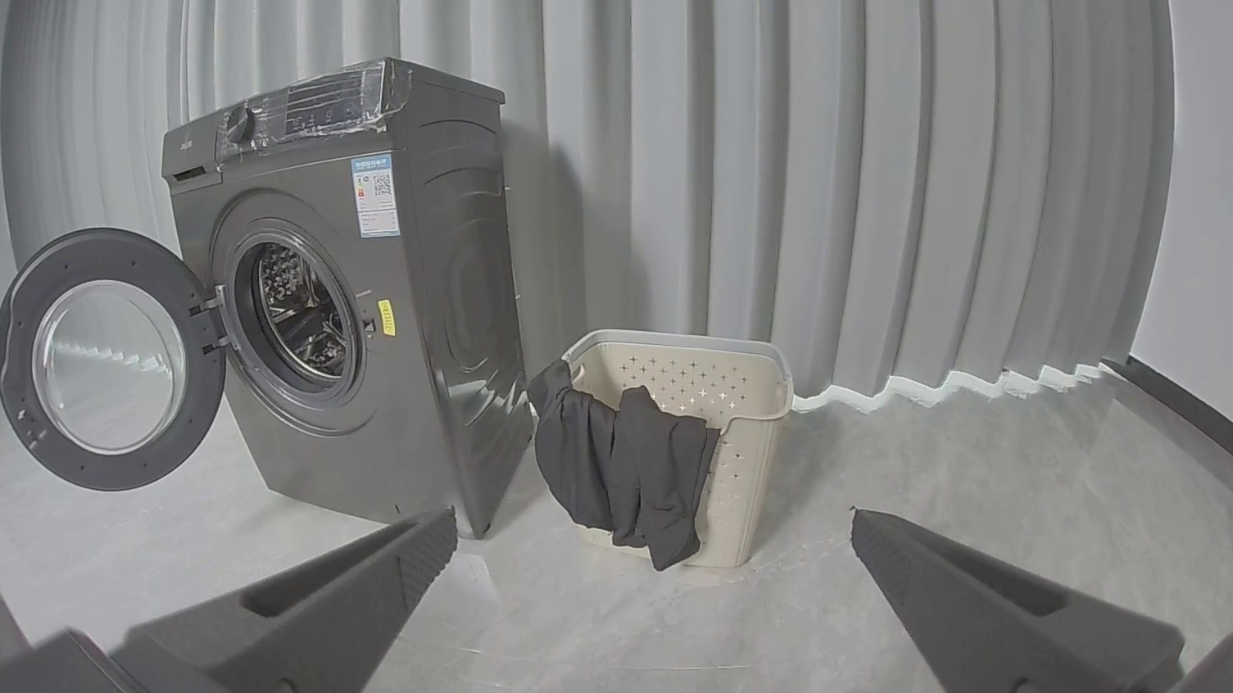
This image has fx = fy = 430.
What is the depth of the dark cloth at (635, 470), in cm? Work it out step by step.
True size: about 27.0 cm
Edges: (539, 417), (698, 505)
Size in the image = sqrt((698 - 539)^2 + (505 - 417)^2) = 182 px
Depth = focal length * true size / size in the image = 430 * 27.0 / 182 = 63.8 cm
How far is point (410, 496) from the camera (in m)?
0.701
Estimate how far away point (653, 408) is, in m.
0.608
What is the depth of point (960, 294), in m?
1.067
